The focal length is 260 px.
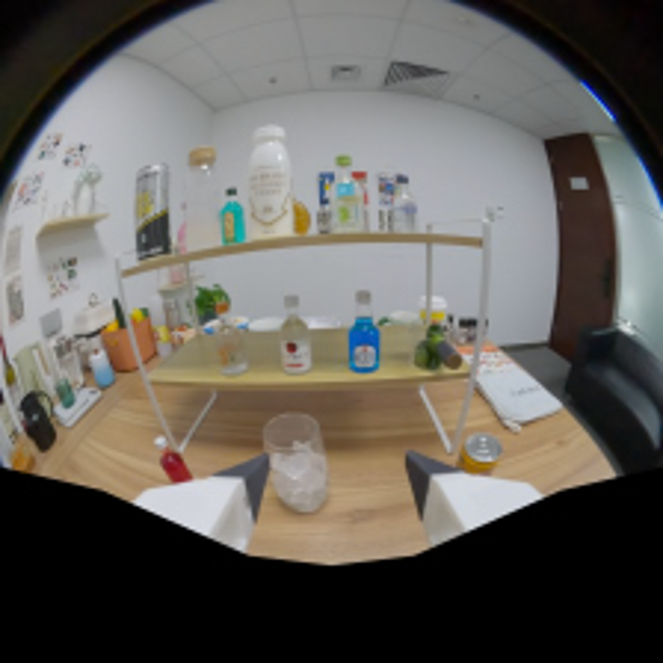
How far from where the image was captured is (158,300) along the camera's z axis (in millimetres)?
718

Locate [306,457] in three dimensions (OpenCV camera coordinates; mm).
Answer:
(-26, 125, 240)

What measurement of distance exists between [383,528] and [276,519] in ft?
0.453

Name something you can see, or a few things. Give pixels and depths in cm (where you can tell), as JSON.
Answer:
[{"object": "wooden table", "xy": [371, 519], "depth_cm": 26.6}, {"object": "blue bottle", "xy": [365, 344], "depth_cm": 30.6}, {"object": "glass", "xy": [297, 460]}, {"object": "shelf", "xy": [318, 371], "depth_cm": 33.4}]

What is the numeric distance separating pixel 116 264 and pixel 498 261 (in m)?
2.589

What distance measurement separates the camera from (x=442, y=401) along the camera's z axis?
49.9 cm

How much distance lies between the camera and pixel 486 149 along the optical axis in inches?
62.94

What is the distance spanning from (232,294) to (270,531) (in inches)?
82.92

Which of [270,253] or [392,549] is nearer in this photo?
[392,549]

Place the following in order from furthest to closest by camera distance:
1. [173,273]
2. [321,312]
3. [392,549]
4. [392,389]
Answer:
[321,312] > [173,273] > [392,389] > [392,549]

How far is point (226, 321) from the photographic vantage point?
0.314m

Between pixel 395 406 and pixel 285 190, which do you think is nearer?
pixel 285 190

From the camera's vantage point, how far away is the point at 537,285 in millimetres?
2028

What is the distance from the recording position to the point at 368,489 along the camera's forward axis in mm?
316

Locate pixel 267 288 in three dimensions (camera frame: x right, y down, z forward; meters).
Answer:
(-0.533, -0.375, 2.099)

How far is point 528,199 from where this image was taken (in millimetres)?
1731

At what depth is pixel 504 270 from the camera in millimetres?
2000

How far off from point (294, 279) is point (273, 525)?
1.953 metres
